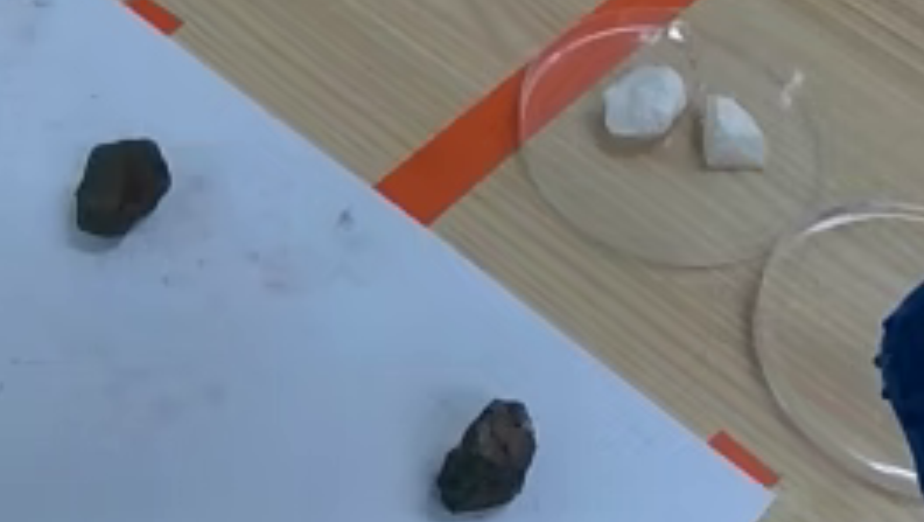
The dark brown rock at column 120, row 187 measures 2.2 cm across.
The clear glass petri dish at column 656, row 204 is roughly 8.9 cm across.
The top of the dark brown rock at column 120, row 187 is 1.6 cm above the table.
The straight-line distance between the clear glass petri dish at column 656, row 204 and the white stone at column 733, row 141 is 2.9 cm.
